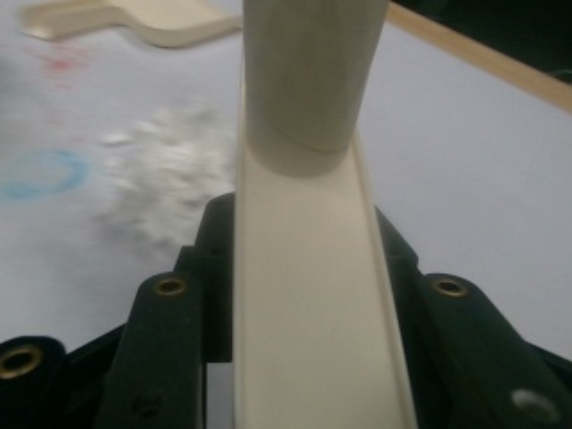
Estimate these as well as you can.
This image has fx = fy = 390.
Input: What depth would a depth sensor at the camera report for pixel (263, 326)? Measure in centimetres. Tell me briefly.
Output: 7.1 cm or so.
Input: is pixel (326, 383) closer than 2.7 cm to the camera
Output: no
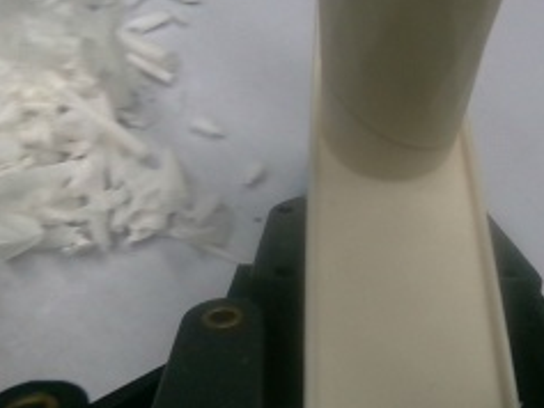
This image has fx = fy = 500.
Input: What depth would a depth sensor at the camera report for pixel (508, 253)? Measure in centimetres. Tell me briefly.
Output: 8.4 cm or so.
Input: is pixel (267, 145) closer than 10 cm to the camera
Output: no
